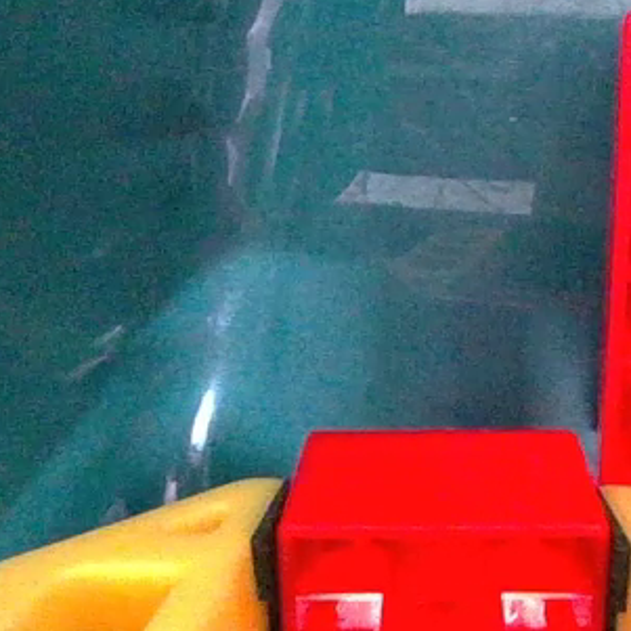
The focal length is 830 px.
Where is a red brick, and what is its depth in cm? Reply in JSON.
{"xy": [443, 541], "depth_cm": 8.1}
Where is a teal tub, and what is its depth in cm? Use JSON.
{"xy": [32, 131], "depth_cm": 8.7}
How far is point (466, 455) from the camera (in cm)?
9.3
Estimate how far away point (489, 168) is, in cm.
12.0
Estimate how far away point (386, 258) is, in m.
0.125
